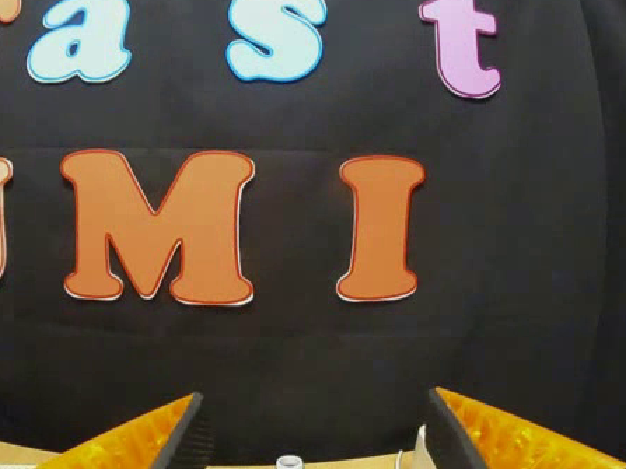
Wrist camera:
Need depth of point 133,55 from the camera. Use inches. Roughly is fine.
29 inches
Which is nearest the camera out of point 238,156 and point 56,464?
point 56,464
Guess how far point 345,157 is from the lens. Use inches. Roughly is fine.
32 inches
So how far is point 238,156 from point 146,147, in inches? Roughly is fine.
7 inches
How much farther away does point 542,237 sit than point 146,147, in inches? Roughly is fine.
6 inches
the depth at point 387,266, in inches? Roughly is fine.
33 inches
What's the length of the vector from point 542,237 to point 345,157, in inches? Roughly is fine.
19 inches
